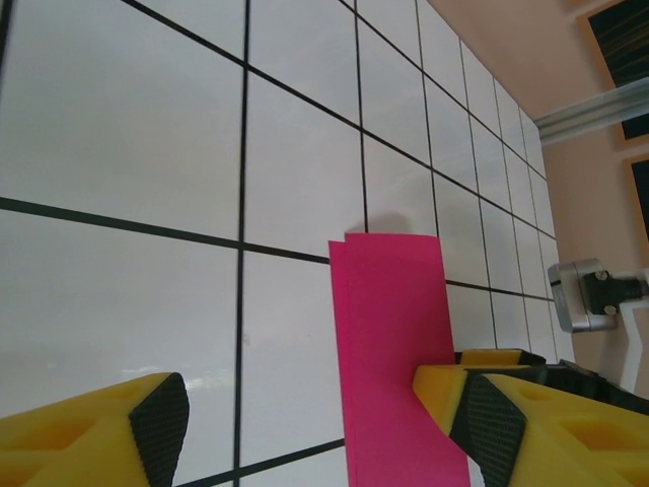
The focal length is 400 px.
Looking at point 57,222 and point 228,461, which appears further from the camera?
point 228,461

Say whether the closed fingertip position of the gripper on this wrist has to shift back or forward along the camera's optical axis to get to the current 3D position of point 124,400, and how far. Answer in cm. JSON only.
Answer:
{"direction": "back", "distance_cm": 1.7}

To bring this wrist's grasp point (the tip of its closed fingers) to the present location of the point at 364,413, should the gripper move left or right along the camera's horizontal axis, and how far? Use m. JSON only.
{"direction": "right", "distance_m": 0.023}

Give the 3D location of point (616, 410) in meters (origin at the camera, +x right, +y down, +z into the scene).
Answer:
(0.053, 0.029, 0.071)

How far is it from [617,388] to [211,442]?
0.195 m

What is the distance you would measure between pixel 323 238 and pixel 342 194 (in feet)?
0.121

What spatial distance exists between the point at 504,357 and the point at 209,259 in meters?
0.211

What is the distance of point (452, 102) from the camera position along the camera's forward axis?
42.1 cm

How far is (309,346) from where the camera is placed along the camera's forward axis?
0.214m

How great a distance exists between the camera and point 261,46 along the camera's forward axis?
0.745ft

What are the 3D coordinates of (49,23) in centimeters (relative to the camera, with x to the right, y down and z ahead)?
(-10.2, -8.3, 14.8)

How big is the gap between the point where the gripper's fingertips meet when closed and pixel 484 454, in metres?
0.037

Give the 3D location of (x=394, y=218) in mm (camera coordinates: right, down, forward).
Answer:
(53, -20, 297)

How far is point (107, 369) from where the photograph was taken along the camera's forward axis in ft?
0.464

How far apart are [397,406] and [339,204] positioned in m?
0.128

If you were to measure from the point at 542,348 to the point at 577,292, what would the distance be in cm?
30.4

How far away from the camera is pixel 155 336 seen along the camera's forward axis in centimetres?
15.6

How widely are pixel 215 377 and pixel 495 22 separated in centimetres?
53.2

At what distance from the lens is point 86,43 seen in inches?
6.17

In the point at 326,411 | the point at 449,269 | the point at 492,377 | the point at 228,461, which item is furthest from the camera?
the point at 449,269

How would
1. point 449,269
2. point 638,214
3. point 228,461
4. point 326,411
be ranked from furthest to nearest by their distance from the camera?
point 638,214, point 449,269, point 326,411, point 228,461

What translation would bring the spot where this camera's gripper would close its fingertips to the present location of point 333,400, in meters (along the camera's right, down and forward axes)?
(0.004, 0.050, 0.125)

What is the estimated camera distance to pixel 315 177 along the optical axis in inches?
9.50

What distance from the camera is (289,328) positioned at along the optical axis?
0.206m

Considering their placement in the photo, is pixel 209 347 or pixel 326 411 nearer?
pixel 209 347

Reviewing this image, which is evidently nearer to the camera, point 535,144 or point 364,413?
point 364,413

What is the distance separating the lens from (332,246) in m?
0.240
